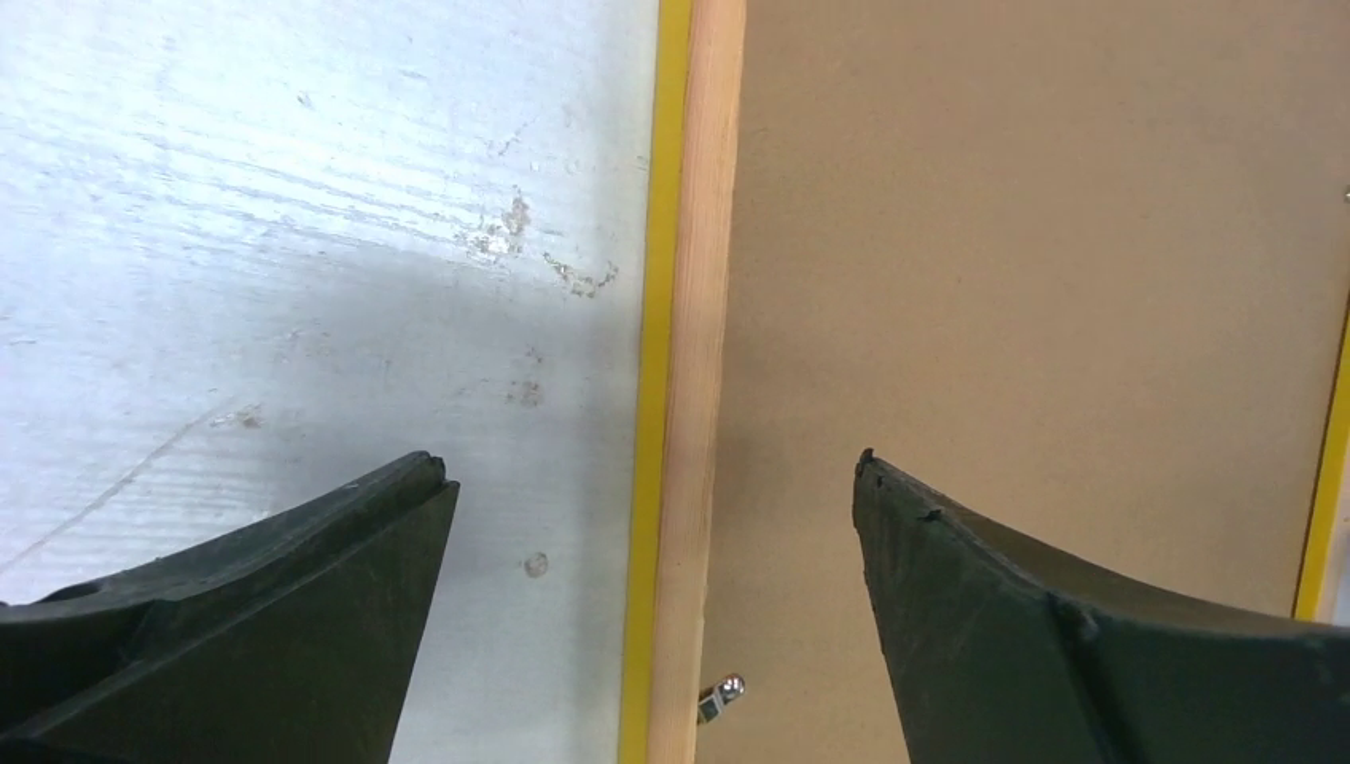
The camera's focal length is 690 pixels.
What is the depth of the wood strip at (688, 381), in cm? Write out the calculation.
Actual span ≈ 1.3 cm
Endpoints: (669, 380), (720, 383)
Apparent span = √((720 - 669)² + (383 - 380)²) = 51 px
Depth = focal length × actual span / apparent span = 690 × 1.3 / 51 = 17.6 cm
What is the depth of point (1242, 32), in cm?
24.8
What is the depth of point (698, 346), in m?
0.177
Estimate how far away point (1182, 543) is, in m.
0.278
